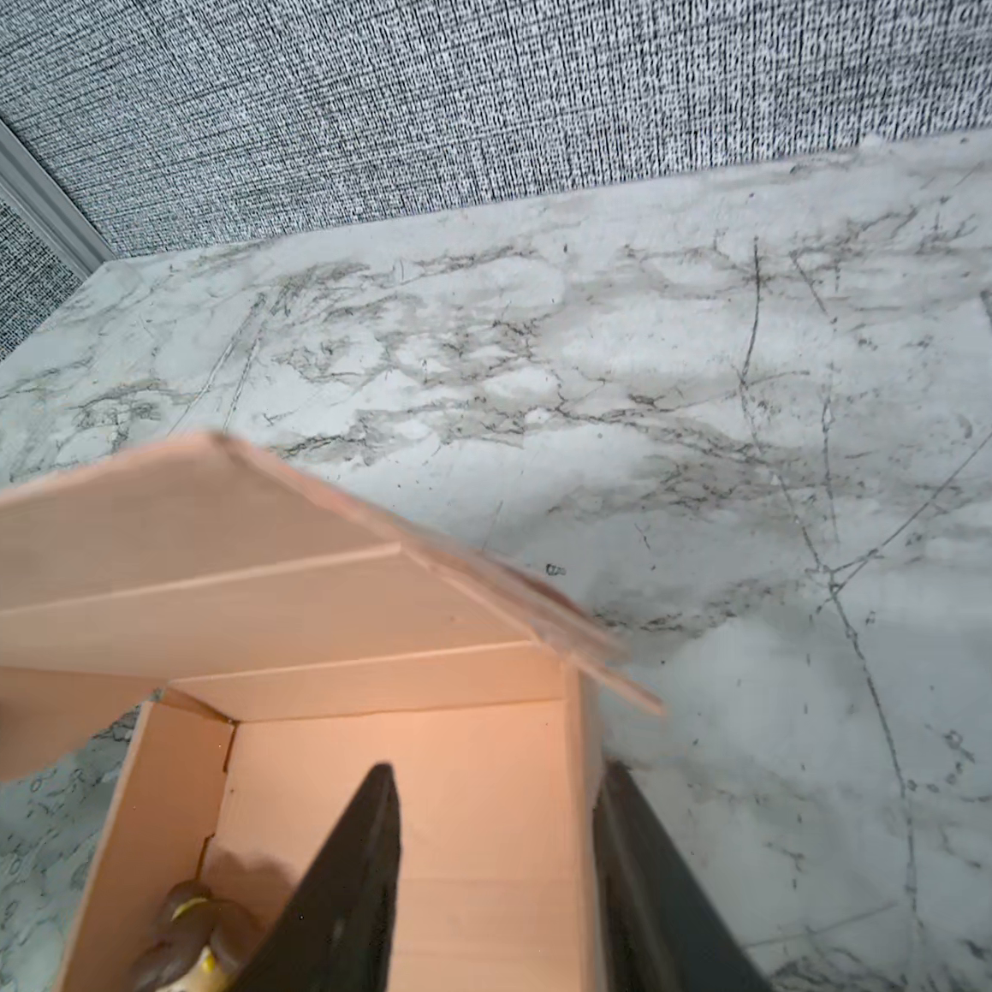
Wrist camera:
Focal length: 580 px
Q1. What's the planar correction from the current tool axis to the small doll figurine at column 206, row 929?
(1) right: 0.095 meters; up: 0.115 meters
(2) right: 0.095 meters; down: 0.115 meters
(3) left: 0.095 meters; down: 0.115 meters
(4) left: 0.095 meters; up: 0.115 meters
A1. (3) left: 0.095 meters; down: 0.115 meters

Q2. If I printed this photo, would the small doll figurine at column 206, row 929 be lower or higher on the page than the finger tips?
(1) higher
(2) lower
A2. (2) lower

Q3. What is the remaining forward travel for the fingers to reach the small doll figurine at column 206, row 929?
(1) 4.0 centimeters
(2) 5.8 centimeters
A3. (1) 4.0 centimeters

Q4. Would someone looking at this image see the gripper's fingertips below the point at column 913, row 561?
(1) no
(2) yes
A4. (2) yes

